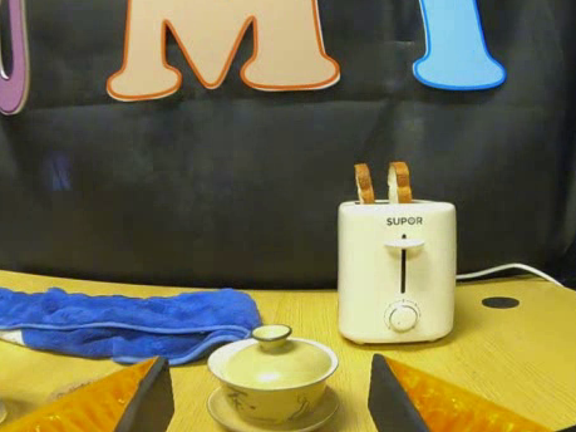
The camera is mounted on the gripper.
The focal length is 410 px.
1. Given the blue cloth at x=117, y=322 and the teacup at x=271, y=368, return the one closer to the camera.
teacup
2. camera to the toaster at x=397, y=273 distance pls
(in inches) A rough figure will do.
16
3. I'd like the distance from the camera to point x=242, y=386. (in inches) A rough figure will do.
10
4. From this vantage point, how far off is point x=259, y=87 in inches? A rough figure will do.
24
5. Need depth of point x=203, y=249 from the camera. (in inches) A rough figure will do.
27
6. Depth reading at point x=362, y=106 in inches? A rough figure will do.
24
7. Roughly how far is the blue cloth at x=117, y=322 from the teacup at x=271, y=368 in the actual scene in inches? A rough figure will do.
9
